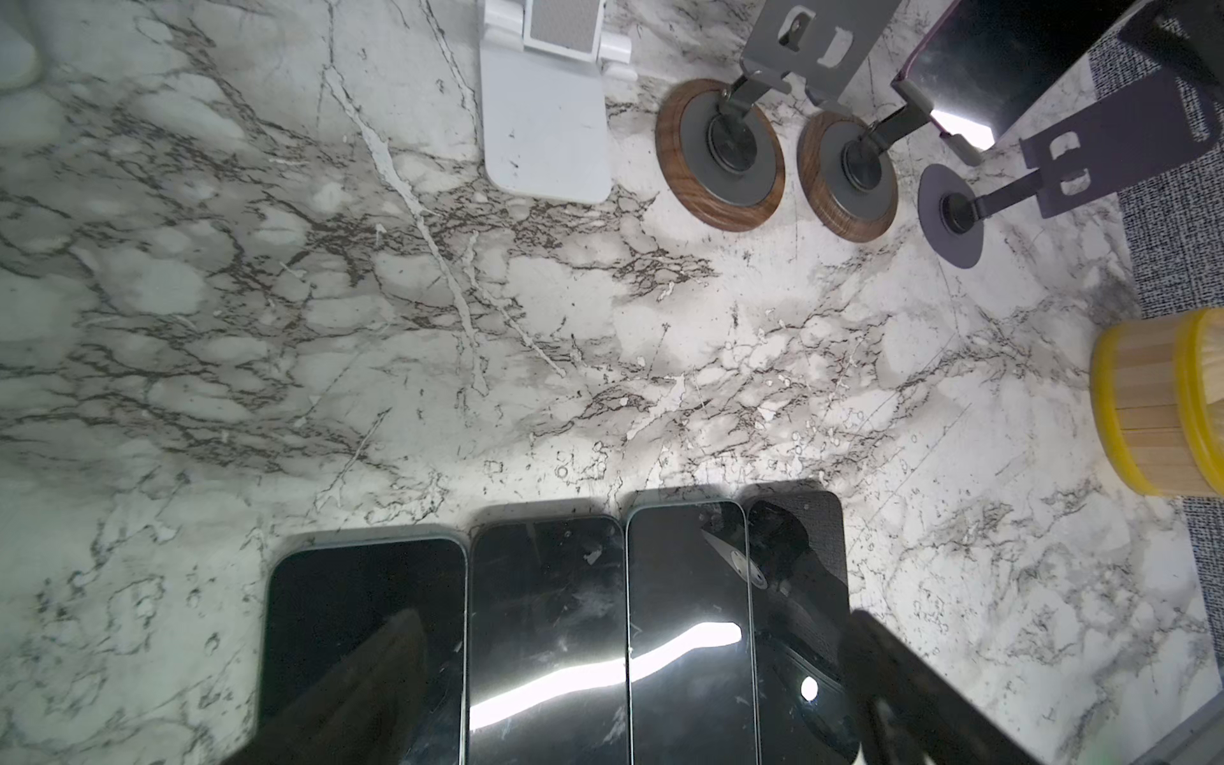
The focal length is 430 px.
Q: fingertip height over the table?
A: 121 mm
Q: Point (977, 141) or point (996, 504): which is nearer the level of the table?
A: Point (996, 504)
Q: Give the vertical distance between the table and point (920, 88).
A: 74 mm
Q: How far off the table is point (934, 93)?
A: 76 mm
